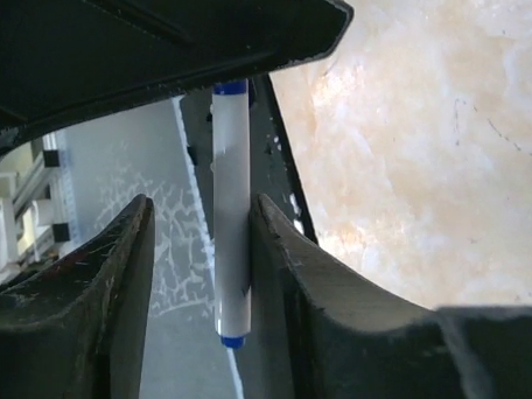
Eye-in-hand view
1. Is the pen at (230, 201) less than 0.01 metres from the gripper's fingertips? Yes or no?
no
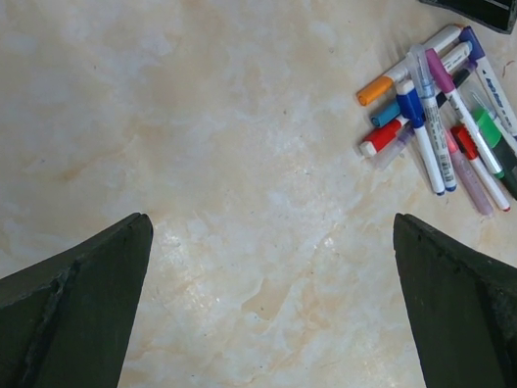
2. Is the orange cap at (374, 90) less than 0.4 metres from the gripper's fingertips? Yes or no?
yes
